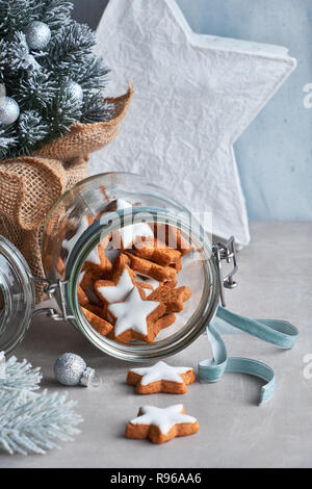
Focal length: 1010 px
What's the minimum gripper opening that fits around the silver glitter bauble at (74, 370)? approximately 2.1 cm
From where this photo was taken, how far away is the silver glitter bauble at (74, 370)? approximately 70.0 cm
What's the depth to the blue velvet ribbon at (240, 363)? approximately 71.9 cm
